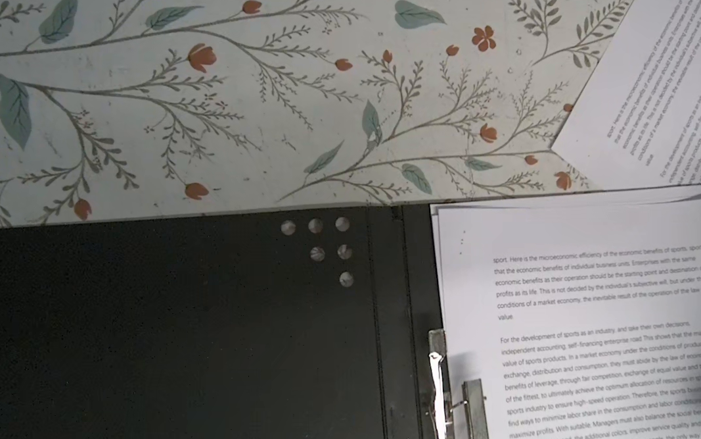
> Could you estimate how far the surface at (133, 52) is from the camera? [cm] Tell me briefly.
About 29.3 centimetres.
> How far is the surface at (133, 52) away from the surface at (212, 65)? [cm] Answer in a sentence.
They're about 4.2 centimetres apart.
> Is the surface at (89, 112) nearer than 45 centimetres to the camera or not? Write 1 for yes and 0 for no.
1
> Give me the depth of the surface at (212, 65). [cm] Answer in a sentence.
I'd estimate 29.1 centimetres.
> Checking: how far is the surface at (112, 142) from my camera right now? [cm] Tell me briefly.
Depth: 28.1 centimetres.
